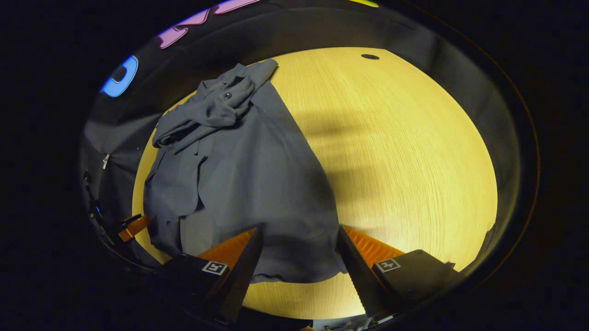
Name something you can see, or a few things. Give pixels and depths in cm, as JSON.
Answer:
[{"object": "shirt", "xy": [249, 174], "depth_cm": 18.2}, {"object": "table", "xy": [405, 151], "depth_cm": 14.9}]

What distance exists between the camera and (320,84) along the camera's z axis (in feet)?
0.77

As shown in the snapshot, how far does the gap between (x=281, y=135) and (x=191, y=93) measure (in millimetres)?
612

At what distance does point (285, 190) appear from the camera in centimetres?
16.7

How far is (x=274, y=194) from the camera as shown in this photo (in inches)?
6.63

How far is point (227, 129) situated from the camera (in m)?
0.24

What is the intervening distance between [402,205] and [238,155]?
0.22 metres

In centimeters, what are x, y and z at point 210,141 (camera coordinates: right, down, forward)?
(-16.0, -5.9, 24.1)

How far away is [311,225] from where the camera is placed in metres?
0.14

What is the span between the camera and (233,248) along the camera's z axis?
95 mm

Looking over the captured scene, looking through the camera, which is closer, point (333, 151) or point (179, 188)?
point (333, 151)

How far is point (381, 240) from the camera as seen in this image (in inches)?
4.76

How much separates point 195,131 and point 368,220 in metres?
0.35

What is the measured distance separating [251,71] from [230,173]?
1.206 ft

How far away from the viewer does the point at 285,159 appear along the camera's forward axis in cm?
18.5

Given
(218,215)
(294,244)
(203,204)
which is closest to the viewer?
(294,244)

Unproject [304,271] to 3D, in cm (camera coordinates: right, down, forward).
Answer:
(1.0, 12.5, 12.4)

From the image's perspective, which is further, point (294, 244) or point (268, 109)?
point (268, 109)
